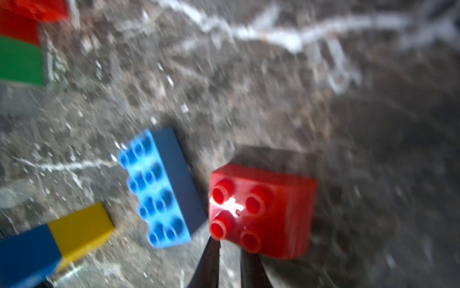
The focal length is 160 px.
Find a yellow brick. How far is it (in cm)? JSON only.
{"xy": [82, 230], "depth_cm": 14.1}
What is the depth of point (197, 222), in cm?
10.1
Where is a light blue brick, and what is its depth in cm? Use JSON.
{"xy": [158, 181], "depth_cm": 9.7}
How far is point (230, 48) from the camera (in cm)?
8.7
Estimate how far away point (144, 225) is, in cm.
13.8
